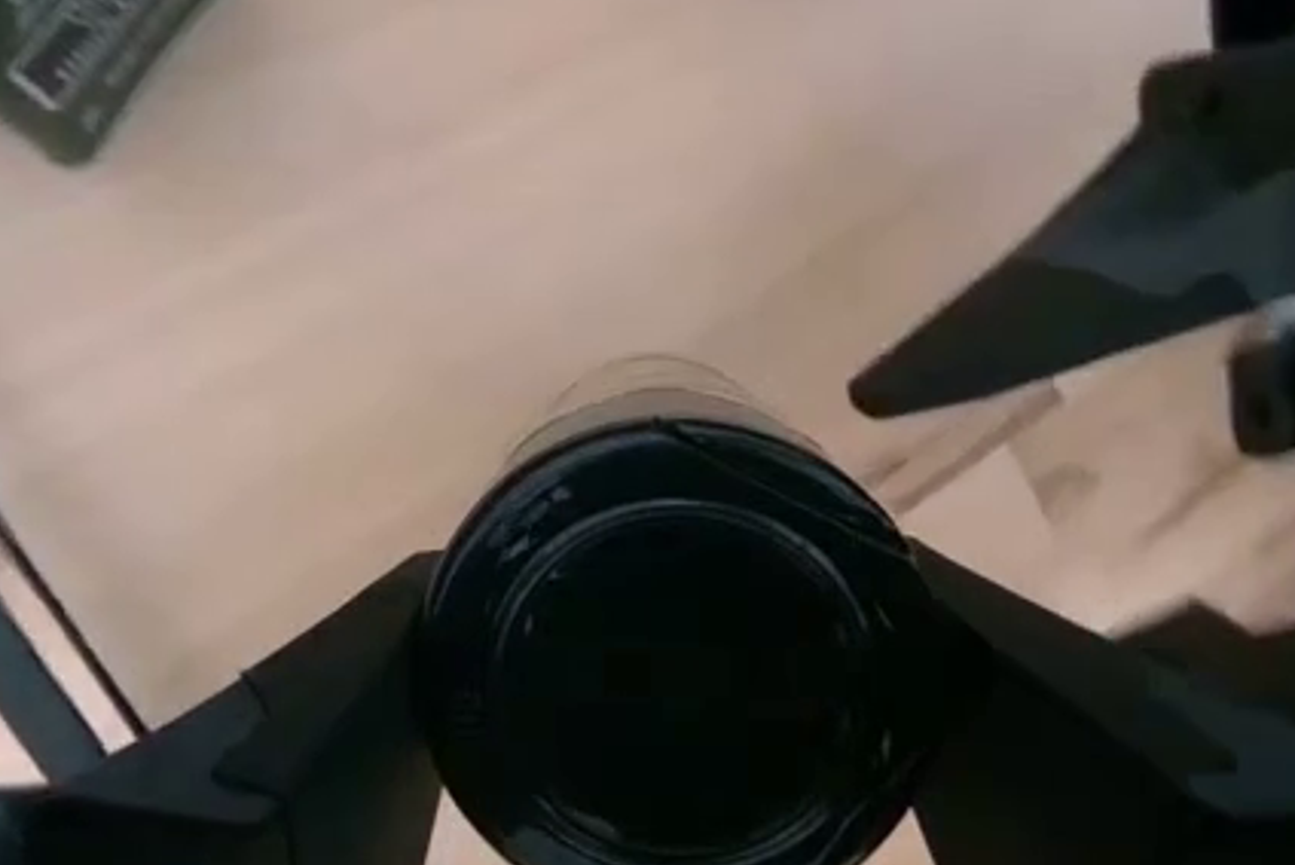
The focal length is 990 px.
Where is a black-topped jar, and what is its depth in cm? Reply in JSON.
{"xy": [679, 725], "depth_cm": 8.0}
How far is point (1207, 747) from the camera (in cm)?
6.3
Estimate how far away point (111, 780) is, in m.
0.059
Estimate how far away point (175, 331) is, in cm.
20.1
